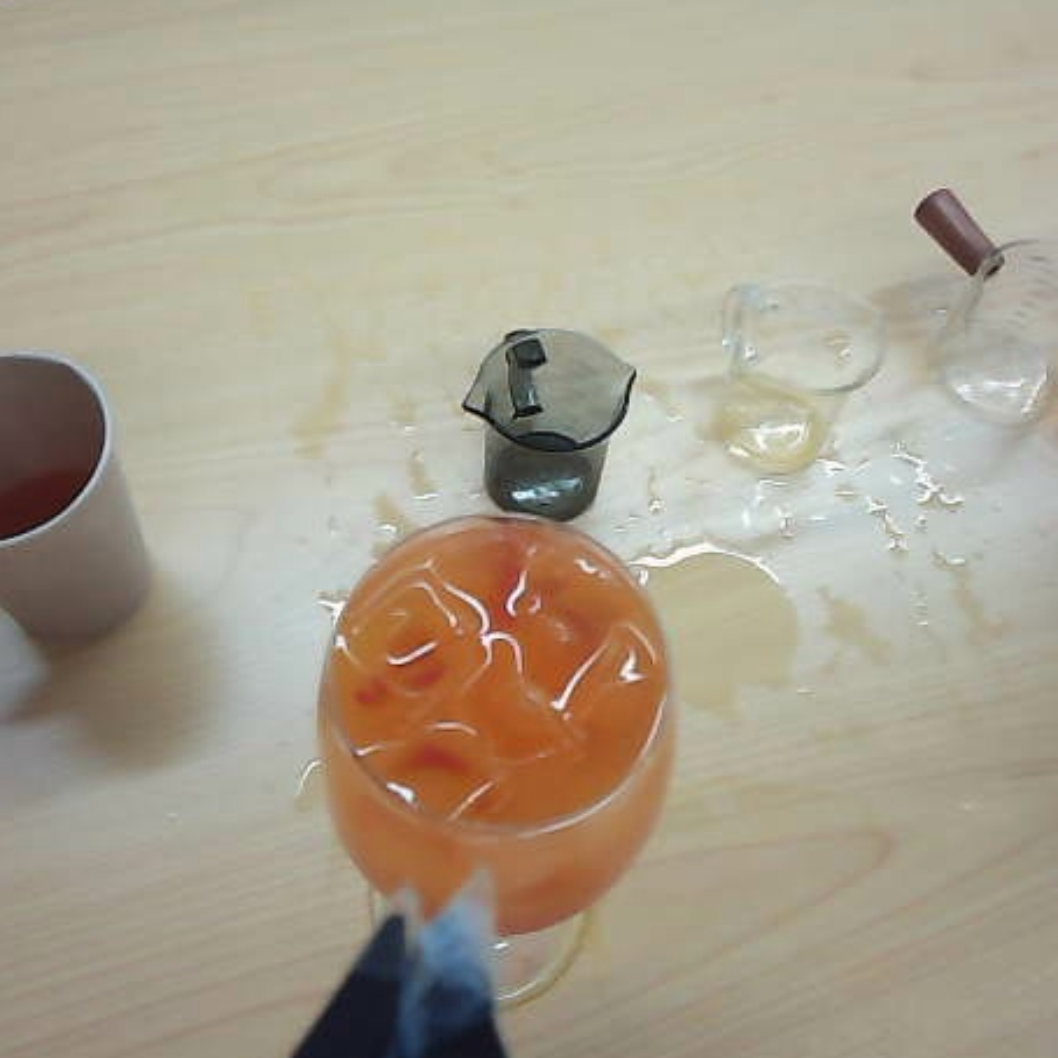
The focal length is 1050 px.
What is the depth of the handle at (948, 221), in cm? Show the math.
True size: about 3.9 cm
Endpoints: (925, 198), (984, 257)
Size in pixels = sqrt((984 - 925)^2 + (257 - 198)^2) = 83 px
Depth = focal length * true size / size in pixels = 1050 * 3.9 / 83 = 49.3 cm
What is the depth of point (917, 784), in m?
0.40
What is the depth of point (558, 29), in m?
0.61
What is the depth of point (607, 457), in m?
0.46
